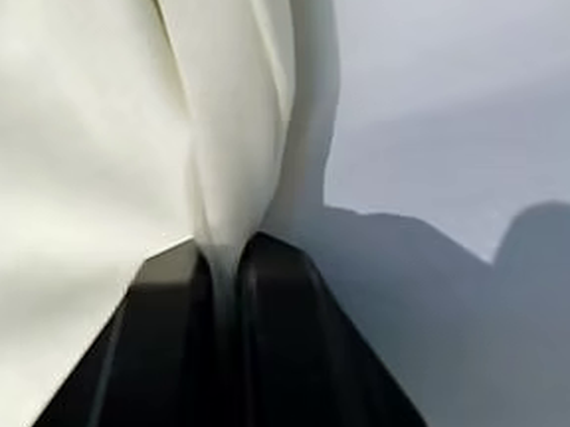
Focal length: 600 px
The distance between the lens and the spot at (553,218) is 0.078 m.
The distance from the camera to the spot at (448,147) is 0.086 m.
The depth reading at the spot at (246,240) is 0.086 m.
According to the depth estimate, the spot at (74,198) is 0.104 m from the camera.
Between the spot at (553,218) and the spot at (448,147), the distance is 0.017 m.
